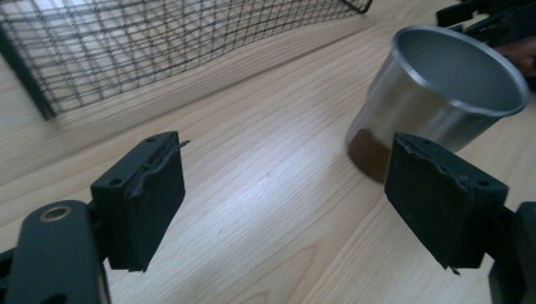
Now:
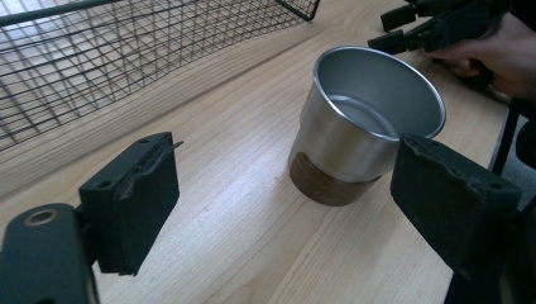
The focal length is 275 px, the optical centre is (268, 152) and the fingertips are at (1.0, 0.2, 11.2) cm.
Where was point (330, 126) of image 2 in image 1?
[406, 97]
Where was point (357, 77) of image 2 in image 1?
[431, 57]
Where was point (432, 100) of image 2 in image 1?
[510, 82]
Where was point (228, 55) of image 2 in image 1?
[285, 39]
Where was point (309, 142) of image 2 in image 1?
[376, 117]
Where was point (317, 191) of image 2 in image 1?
[377, 169]
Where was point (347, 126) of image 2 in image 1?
[425, 95]
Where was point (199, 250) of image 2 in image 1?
[262, 211]
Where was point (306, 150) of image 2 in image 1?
[371, 125]
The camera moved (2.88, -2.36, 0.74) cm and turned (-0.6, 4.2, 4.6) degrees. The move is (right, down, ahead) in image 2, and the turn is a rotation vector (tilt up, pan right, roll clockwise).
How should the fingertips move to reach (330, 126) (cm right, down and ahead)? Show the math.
In image 1: (406, 97)
Lens distortion: small
Corrected for the turn = (406, 97) rotated by (0.6, -4.2, -4.6) degrees = (377, 86)
Parallax in x = 377 - 330 = 47 px
Pixels from centre = 377 - 268 = 109 px
Depth = (focal length * move right - pixels from centre * move ahead) / parallax = (275 * 2.88 - 109 * 0.74) / 47 = (792 - 80.66) / 47 = 711.34 / 47 = 15.1 cm
Right of the camera = (x - centre x) * depth / focal length = (330 - 268) * 15.1 / 275 = 3.4 cm
Down from the camera = (y - centre y) * depth / focal length = (126 - 152) * 15.1 / 275 = -1.4 cm
From the fingertips = (right, down, depth) - fingertips = (3.4, -1.4, 15.1) - (1.0, 0.2, 11.2) = (2.4, -1.6, 3.9) cm
Between the fingers? no
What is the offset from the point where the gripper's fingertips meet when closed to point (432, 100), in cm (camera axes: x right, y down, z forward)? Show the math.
In image 1: (510, 82)
Lens distortion: small
Corrected for the turn = (510, 82) rotated by (0.6, -4.2, -4.6) degrees = (471, 66)
Parallax in x = 471 - 432 = 39 px
Pixels from centre = 471 - 268 = 203 px
Depth = (focal length * move right - pixels from centre * move ahead) / parallax = (275 * 2.88 - 203 * 0.74) / 39 = (792 - 150.22) / 39 = 641.78 / 39 = 16.5 cm
Right of the camera: about 10.0 cm
Down from the camera: about -3.1 cm
From the fingertips = (right, down, depth) - fingertips = (10.0, -3.1, 16.5) - (1.0, 0.2, 11.2) = (9.0, -3.3, 5.3) cm
Between the fingers? no
